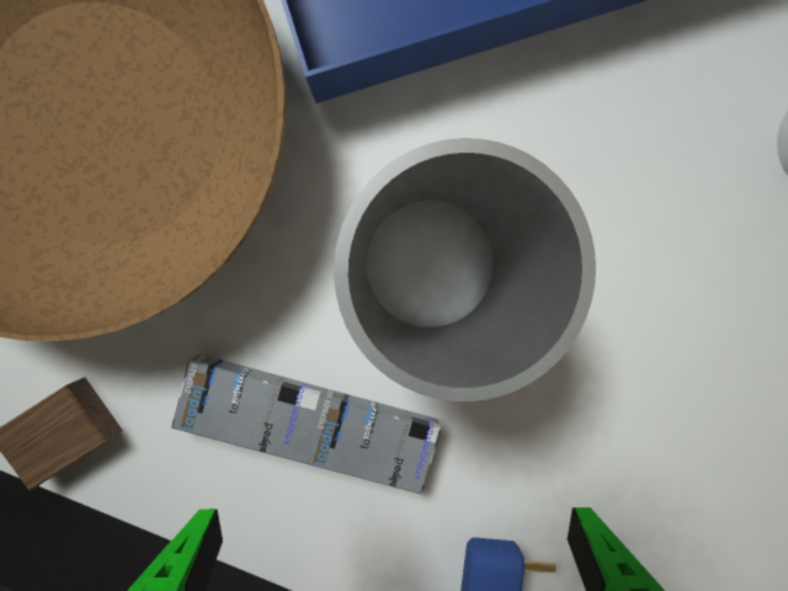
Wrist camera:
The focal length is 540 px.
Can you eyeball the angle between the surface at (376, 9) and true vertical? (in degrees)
90
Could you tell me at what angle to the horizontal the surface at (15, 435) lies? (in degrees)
0
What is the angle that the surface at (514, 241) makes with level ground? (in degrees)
88
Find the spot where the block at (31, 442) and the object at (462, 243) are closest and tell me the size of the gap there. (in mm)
124
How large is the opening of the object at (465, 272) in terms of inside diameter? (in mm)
62
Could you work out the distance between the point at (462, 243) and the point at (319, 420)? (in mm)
99
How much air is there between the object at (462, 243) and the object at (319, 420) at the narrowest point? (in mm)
34
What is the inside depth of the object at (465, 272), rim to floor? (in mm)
95
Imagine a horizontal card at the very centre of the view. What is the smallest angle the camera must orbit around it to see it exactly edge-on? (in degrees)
85
